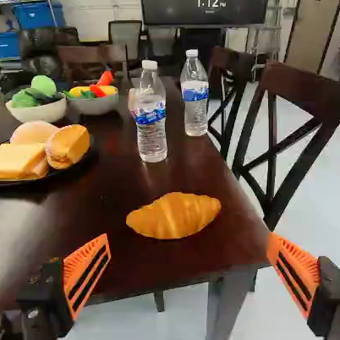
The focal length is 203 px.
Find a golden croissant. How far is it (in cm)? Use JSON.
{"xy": [173, 216], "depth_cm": 28.4}
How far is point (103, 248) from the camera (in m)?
0.173
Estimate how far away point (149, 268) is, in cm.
26.5
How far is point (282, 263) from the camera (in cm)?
15.6
